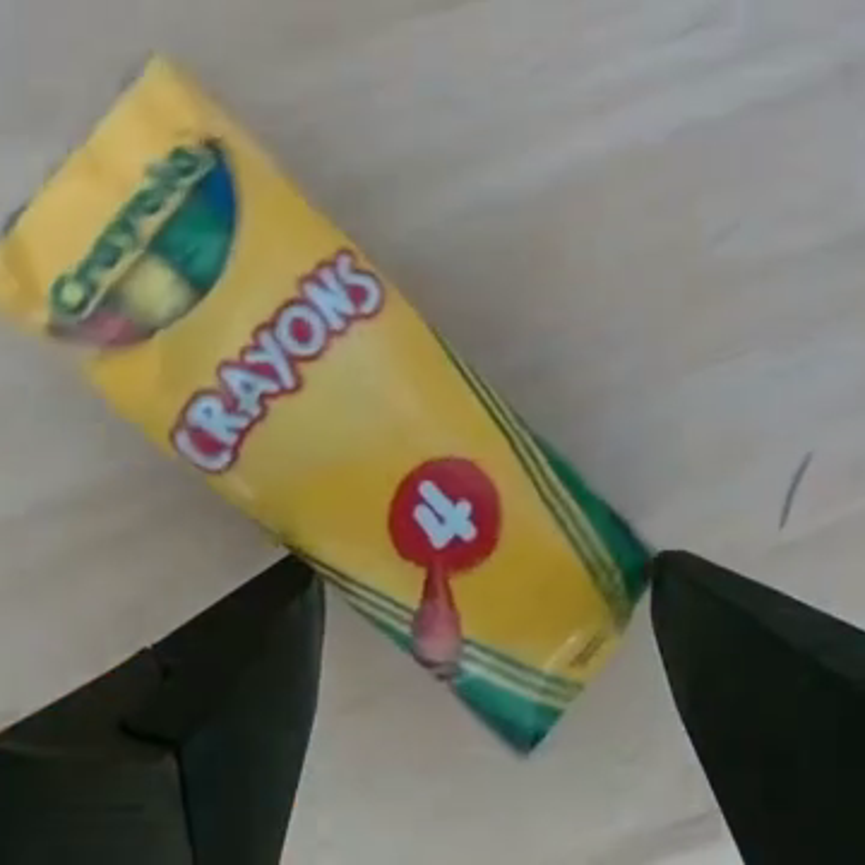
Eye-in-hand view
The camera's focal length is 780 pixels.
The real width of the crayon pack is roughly 3 cm.
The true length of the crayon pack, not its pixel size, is 9 cm.
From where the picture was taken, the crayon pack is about 9 cm away.
